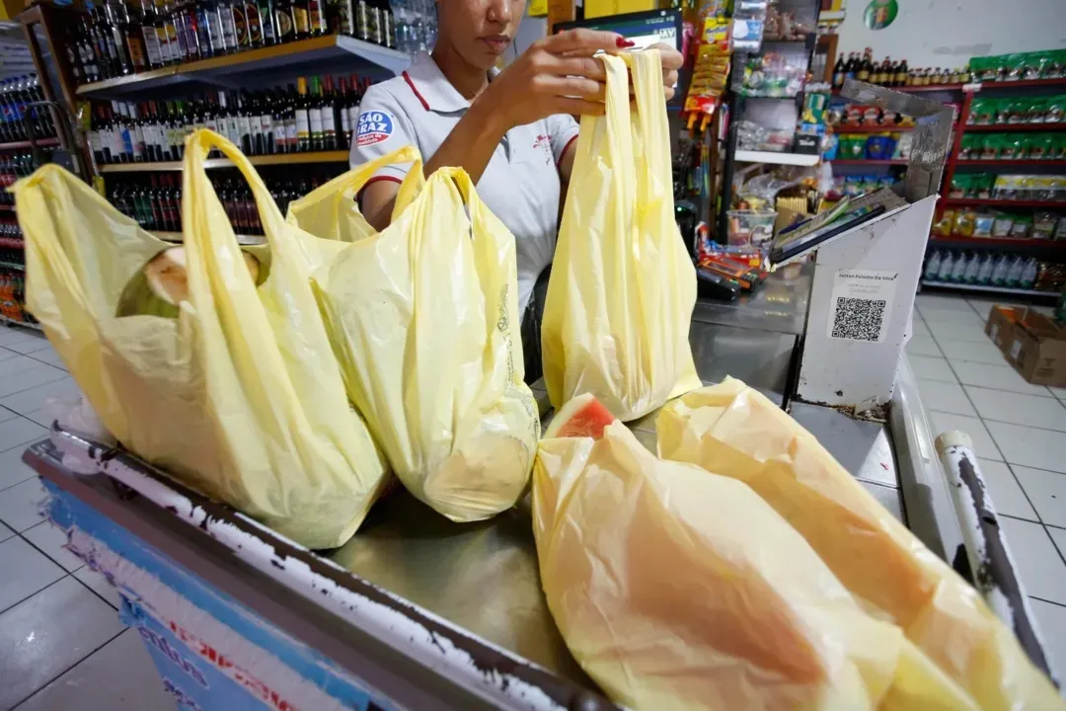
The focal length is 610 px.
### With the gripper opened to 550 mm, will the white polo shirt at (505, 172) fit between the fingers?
Yes

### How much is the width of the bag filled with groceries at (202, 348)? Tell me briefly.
Looks like 290 mm.

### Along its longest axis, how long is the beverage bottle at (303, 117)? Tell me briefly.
Looks like 298 mm.

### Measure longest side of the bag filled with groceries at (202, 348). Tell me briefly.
Roughly 489 mm at its longest.

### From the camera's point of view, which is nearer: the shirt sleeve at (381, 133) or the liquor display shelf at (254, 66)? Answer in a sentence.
The shirt sleeve is the nearer one.

